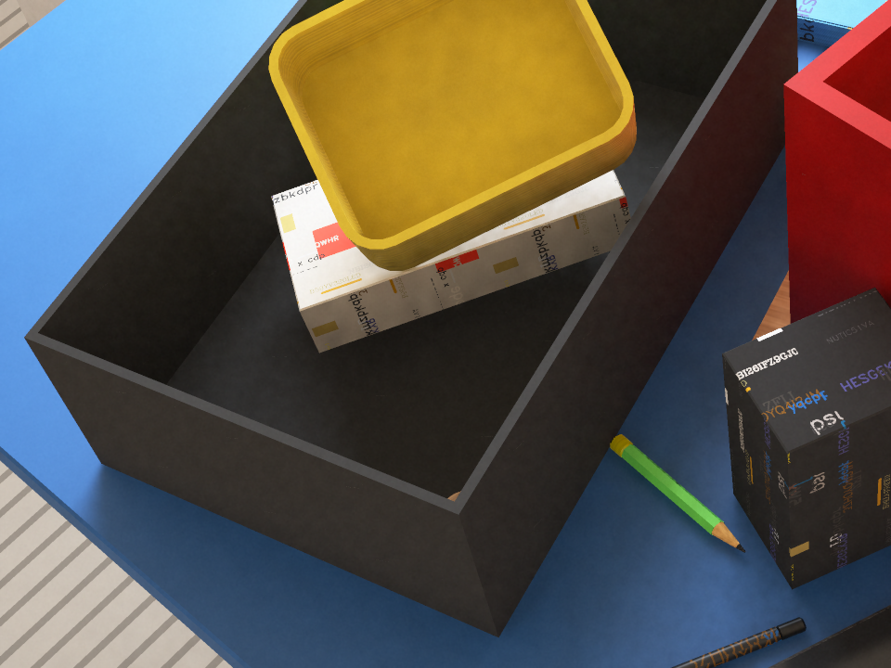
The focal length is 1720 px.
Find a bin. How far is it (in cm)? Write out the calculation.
Location: (450, 114)
Edge pixels: (312, 166), (599, 26)
Apparent size = √((599 − 312)² + (166 − 26)²) = 319 px
Actual size ≈ 16.0 cm
Distance from the camera = focal length × actual size ÷ apparent size = 1720 × 16.0 ÷ 319 = 86.3 cm
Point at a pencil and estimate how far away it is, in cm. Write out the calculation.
Location: (673, 490)
Edge pixels: (614, 439), (745, 551)
Apparent size = √((745 − 614)² + (551 − 439)²) = 172 px
Actual size ≈ 9.4 cm
Distance from the camera = focal length × actual size ÷ apparent size = 1720 × 9.4 ÷ 172 = 94.0 cm
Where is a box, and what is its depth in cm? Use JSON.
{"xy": [815, 436], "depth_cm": 75.7}
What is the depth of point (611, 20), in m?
1.048
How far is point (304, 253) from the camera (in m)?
0.941
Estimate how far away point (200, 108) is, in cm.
113.8
